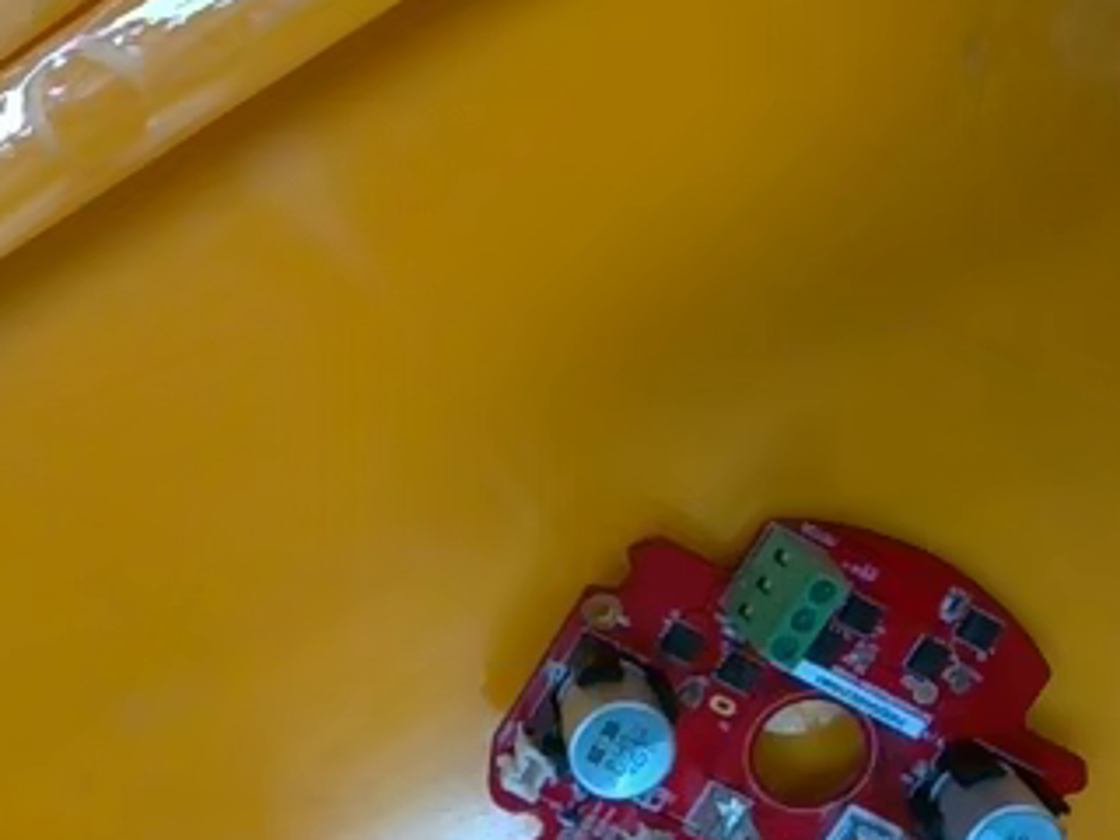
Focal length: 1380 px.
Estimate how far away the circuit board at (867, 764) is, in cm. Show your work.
Actual size ≈ 9.5 cm
Edges: (491, 778), (1075, 757)
Size in pixels = √((1075 − 491)² + (778 − 757)²) = 584 px
Distance from the camera = focal length × actual size ÷ size in pixels = 1380 × 9.5 ÷ 584 = 22.4 cm
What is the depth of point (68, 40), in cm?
12.9
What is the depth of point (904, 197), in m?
0.196
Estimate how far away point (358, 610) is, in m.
0.224
